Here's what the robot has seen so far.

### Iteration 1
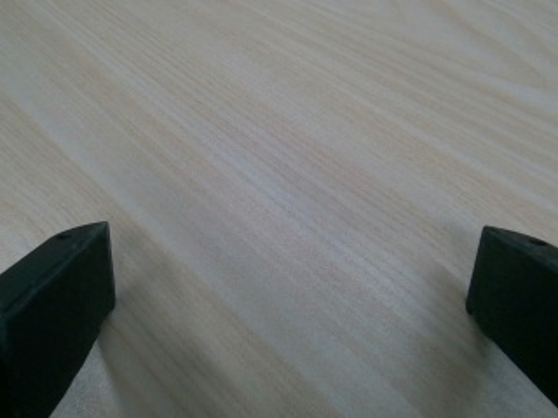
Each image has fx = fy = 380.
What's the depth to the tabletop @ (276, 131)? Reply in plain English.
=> Somewhere near 12.4 cm.

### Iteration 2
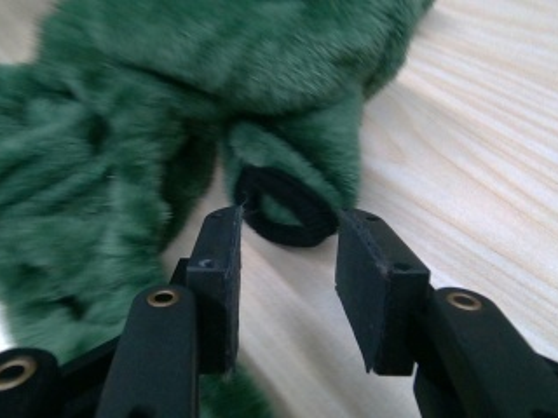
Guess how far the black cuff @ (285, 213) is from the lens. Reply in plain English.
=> Depth: 13.5 cm.
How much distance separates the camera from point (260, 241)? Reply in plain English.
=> Roughly 15.1 cm.
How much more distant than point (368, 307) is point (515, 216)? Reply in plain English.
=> 7.6 cm behind.
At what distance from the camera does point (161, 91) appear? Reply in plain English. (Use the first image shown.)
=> Close to 12.9 cm.
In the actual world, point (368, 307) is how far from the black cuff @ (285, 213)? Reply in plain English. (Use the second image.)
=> approx 6.2 cm

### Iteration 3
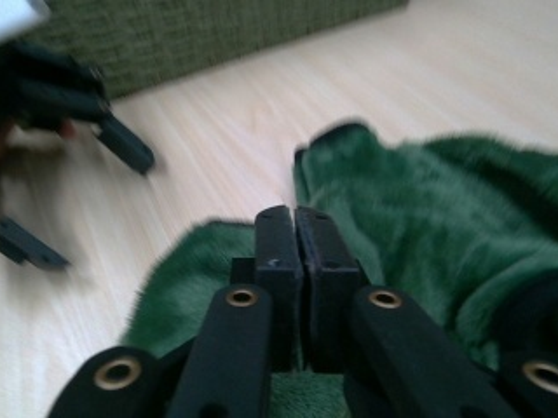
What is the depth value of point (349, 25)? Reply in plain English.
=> 37.1 cm from the camera.

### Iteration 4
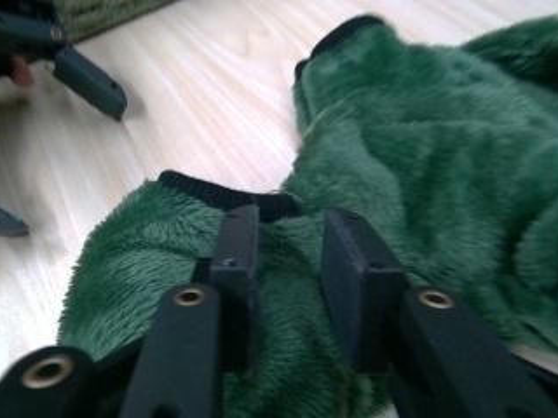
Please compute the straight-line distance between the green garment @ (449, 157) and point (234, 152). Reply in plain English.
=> Just about 10.1 cm.

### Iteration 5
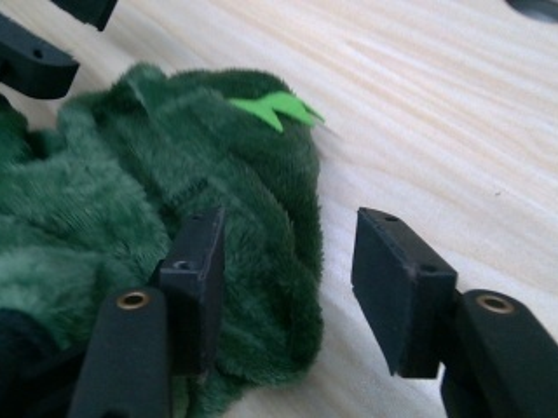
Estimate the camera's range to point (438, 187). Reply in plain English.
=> I'd estimate 15.8 cm.
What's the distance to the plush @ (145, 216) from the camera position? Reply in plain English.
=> Its depth is about 12.0 cm.
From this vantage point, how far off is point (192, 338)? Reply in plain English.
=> 6.6 cm.

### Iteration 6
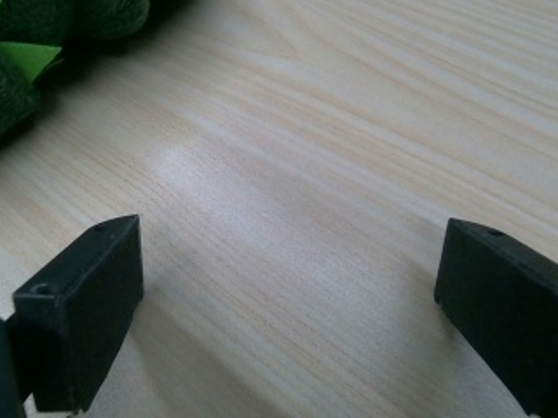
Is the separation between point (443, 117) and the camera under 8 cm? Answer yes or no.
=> No.
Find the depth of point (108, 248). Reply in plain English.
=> Close to 7.0 cm.
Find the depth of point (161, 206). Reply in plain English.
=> Point (161, 206) sits about 11.4 cm away.
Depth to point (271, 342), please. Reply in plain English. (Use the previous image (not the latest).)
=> About 11.5 cm.
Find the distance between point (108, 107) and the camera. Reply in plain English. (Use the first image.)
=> Close to 12.5 cm.
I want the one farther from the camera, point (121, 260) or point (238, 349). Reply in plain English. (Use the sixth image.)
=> That's point (238, 349).
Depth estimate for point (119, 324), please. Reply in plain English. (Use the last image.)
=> Approximately 7.5 cm.
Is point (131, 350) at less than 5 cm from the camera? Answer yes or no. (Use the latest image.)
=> No.
